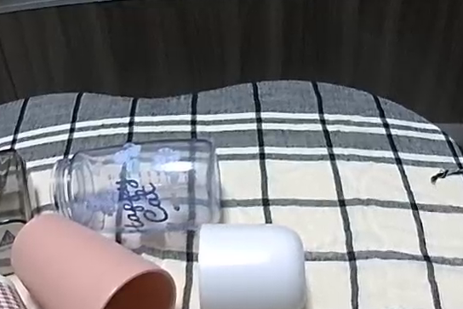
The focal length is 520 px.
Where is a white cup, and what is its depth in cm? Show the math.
Location: (250, 268)
Edges: (198, 276), (305, 271)
Size in the image = sqrt((305 - 198)**2 + (276 - 271)**2) = 107 px
Actual size ~ 6.6 cm
Distance = focal length * actual size / size in the image = 520 * 6.6 / 107 = 32.1 cm
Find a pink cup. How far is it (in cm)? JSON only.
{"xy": [71, 276], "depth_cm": 30.7}
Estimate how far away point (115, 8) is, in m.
0.91
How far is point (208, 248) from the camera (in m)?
0.32
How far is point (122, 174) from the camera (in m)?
0.37
